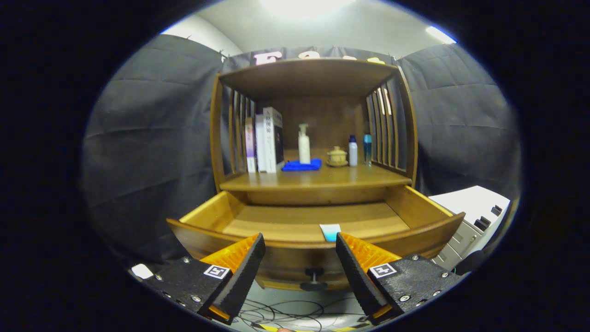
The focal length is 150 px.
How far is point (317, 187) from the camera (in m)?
0.357
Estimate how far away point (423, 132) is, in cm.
79.0
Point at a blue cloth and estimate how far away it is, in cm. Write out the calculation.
Location: (292, 166)
Edge pixels: (283, 167), (321, 163)
Size in the image = √((321 − 283)² + (167 − 163)²) = 38 px
Real size ≈ 14.3 cm
Distance = focal length × real size / size in the image = 150 × 14.3 / 38 = 56.4 cm
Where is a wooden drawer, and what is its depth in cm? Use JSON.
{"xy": [402, 222], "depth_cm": 31.1}
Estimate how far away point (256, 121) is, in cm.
51.9
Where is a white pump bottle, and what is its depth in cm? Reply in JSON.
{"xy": [304, 139], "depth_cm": 57.7}
